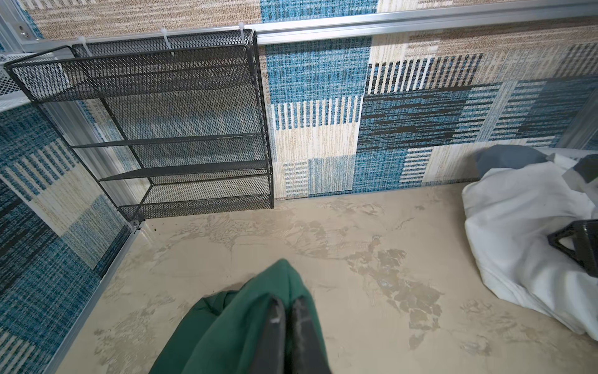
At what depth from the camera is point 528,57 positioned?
1.472 feet

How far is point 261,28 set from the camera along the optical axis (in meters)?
0.361

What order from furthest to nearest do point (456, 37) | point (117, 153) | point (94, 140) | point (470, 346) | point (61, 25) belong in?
point (117, 153) > point (94, 140) > point (456, 37) > point (61, 25) > point (470, 346)

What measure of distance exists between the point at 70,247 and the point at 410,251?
72.1 cm

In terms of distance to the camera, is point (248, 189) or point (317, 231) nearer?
point (317, 231)

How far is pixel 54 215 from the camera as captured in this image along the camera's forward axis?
1.355ft

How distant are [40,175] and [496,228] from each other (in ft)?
2.805

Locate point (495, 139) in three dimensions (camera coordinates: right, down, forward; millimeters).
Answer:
(560, -103, 558)

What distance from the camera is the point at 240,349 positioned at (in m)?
0.096

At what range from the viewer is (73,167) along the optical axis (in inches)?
18.13

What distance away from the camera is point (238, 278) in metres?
0.428

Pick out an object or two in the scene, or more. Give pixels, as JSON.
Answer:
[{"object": "black mesh shelf", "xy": [181, 129]}]

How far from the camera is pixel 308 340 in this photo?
0.065 metres

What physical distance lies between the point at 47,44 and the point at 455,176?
0.971m

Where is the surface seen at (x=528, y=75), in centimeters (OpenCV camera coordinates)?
(54.4, -22.1, 47.0)

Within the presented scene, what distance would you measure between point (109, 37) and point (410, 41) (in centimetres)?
56.0

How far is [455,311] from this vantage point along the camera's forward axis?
0.355 m

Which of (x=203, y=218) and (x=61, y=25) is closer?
(x=61, y=25)
